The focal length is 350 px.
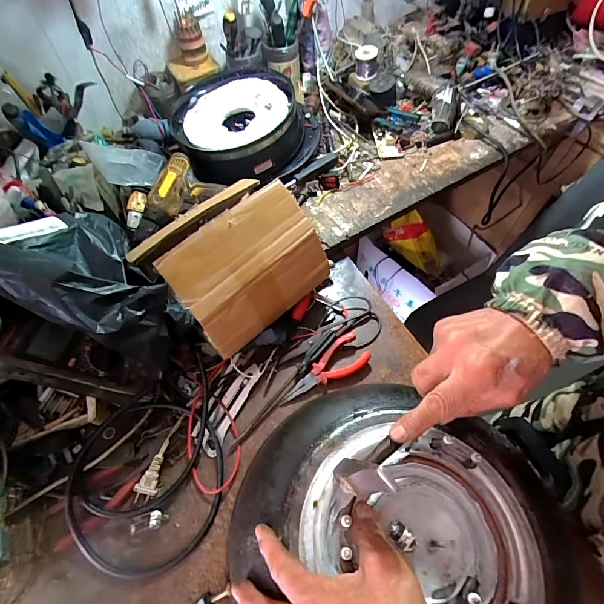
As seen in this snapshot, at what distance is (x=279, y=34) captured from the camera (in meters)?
0.794

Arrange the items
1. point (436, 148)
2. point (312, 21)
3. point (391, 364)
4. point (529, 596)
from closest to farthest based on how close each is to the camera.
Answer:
point (529, 596), point (391, 364), point (436, 148), point (312, 21)

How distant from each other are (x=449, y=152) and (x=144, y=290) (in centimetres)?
66.3

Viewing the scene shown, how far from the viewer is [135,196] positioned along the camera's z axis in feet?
2.086

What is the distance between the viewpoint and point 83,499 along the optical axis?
42.6 centimetres

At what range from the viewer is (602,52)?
0.882m

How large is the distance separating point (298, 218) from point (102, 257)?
25.9 centimetres

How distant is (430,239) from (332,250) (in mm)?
783

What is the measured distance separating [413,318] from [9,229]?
905mm

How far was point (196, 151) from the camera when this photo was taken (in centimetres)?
61.2

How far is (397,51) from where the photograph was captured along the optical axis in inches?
35.24

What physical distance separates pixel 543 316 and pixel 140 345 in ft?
1.325

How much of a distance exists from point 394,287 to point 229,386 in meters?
0.931

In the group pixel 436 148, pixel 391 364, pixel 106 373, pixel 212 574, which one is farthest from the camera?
pixel 436 148

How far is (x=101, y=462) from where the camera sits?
45.1cm

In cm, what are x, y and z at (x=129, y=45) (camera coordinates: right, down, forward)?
(-37.2, -55.2, 75.1)

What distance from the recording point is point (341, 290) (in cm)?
59.7

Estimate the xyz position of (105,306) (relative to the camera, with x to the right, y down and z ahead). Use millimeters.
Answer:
(-212, 5, 375)

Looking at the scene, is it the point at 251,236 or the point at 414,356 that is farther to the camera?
the point at 414,356

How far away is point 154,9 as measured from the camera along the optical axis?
709mm

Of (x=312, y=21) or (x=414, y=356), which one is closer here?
(x=414, y=356)

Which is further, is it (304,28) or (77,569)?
(304,28)

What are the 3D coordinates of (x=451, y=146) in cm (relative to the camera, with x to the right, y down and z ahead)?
(31.8, -33.0, 73.9)
